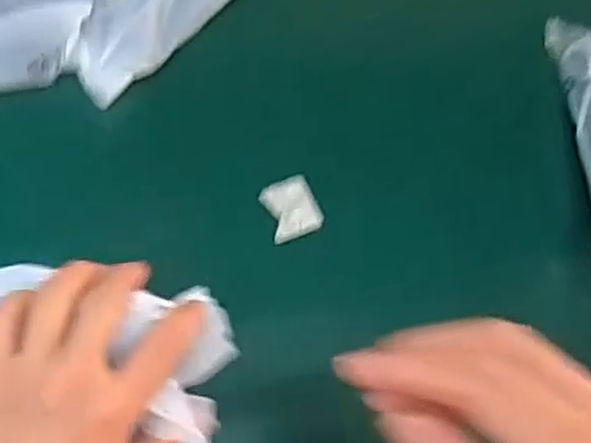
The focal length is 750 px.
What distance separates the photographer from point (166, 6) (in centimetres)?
41.4

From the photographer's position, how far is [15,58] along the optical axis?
1.285 ft

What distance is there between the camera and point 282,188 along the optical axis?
416mm

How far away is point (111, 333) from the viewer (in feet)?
1.09

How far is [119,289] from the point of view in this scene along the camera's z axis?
1.128ft

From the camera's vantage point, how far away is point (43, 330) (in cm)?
31.8

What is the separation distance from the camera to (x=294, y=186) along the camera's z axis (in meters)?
0.42

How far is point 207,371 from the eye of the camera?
0.36m

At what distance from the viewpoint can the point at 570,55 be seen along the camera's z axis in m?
0.46
